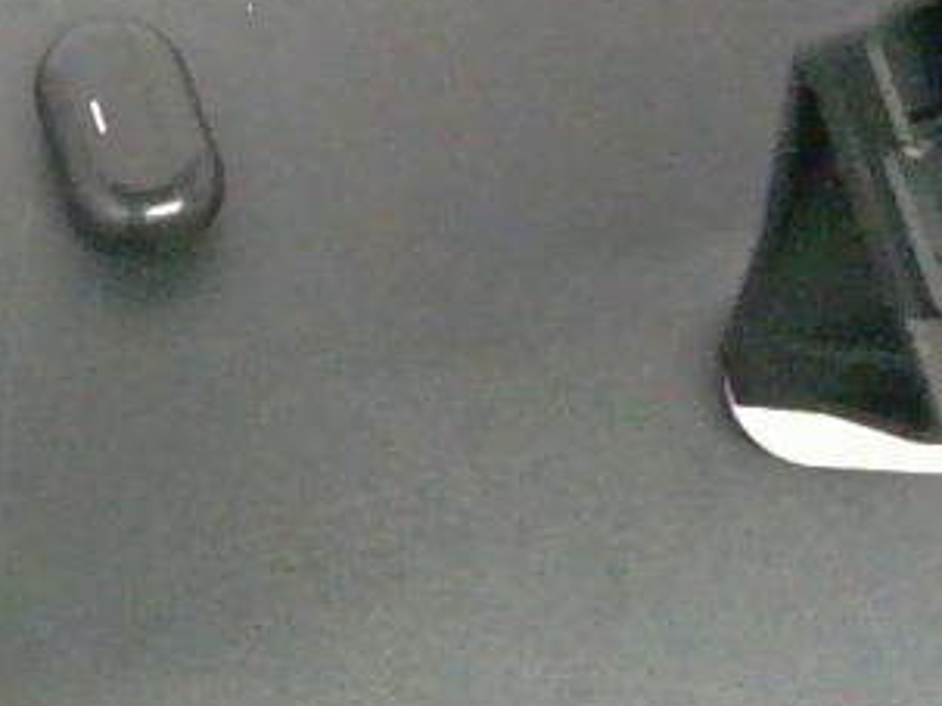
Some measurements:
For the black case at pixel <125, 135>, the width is 0.04 meters.
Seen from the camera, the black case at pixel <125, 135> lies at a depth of 0.33 meters.
